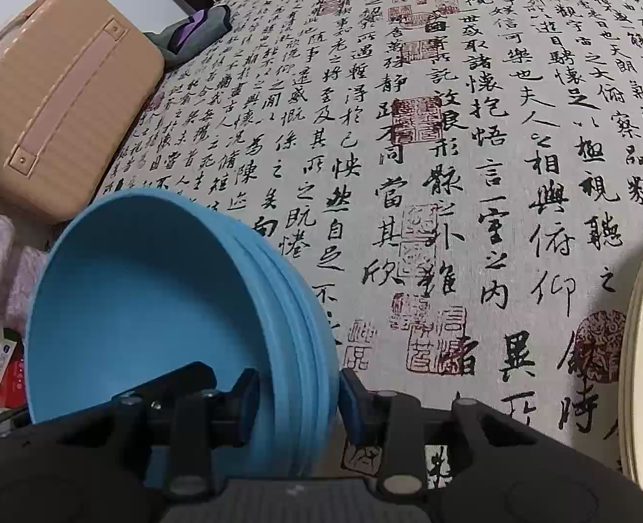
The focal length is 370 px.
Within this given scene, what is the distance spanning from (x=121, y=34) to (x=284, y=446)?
22.17 inches

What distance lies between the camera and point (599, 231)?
0.552 ft

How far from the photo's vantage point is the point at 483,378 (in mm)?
168

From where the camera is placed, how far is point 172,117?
41.5cm

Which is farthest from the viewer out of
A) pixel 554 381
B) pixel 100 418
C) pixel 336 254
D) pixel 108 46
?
pixel 108 46

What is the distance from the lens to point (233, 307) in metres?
0.18

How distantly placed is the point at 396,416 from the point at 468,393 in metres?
0.11

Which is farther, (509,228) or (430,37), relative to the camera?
(430,37)

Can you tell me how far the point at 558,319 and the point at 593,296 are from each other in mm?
26

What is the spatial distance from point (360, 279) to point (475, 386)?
0.304 ft

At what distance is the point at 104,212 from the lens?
0.447 ft

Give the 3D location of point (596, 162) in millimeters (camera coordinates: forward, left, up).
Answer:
(183, -180, 69)

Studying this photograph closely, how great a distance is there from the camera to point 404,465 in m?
0.06

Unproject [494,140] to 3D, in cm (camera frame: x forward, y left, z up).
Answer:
(22.1, -11.8, 8.4)

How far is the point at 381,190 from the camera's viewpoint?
241 millimetres

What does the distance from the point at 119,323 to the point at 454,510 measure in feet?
0.60

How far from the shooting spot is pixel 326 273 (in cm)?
23.2

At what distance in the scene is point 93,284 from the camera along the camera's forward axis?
0.16 metres

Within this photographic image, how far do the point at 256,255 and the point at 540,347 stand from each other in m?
0.15

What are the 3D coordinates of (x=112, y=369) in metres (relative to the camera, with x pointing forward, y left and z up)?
(0.169, 0.113, -0.057)

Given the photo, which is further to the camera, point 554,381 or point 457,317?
point 457,317

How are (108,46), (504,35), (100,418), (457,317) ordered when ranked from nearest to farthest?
1. (100,418)
2. (457,317)
3. (504,35)
4. (108,46)

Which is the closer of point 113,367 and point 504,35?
point 113,367
